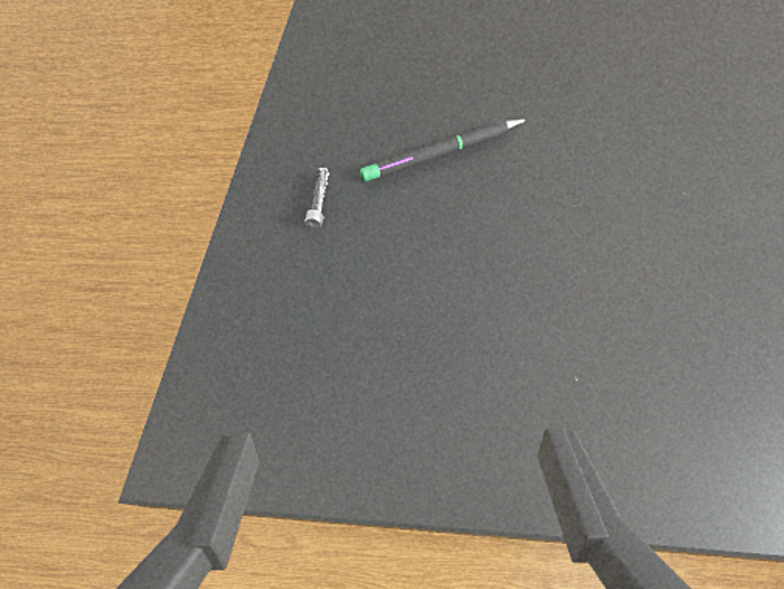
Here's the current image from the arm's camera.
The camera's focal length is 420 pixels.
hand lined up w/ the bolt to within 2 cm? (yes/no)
no

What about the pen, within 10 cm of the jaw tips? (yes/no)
no

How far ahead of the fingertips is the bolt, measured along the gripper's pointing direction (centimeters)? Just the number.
23.2

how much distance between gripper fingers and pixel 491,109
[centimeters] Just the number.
33.3

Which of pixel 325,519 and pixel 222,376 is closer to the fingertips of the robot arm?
pixel 325,519

